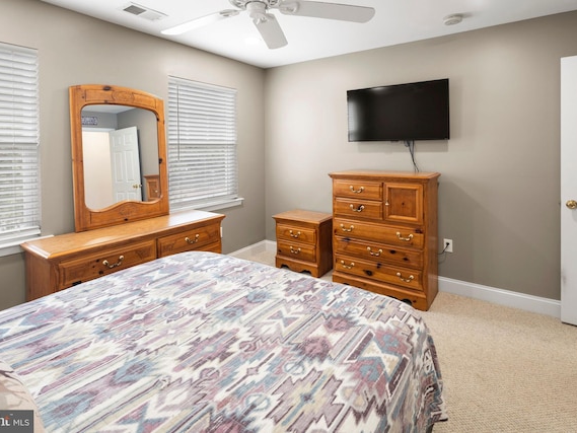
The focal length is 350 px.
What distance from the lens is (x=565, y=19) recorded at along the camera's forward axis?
2.78m

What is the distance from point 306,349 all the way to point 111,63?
2941mm

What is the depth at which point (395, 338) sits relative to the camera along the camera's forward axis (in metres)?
1.33

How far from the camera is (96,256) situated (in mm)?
2428

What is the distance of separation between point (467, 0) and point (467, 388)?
2.66m

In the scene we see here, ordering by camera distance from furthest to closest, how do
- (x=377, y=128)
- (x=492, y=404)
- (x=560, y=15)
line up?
(x=377, y=128) > (x=560, y=15) > (x=492, y=404)

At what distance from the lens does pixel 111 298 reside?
1.65m

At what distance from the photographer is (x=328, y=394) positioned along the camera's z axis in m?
1.00

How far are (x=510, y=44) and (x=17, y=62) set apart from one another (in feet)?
12.6

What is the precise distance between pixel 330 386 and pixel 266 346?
0.30 metres

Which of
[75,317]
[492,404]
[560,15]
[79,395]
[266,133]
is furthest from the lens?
[266,133]

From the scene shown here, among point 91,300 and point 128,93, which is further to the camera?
point 128,93

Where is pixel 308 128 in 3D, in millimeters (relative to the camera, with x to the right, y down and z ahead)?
(249, -1086, 4352)

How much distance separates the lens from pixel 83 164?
2806 millimetres

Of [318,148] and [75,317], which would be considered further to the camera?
[318,148]

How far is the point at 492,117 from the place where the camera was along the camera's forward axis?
316 centimetres

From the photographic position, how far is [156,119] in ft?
11.1

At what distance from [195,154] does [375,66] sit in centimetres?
216

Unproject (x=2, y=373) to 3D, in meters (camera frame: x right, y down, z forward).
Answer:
(-0.71, 0.39, 0.88)

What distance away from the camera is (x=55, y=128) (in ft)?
8.72

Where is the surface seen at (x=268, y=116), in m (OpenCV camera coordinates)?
(-0.27, -1.34, 4.72)

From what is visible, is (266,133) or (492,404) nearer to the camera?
(492,404)

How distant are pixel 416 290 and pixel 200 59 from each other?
3211 millimetres
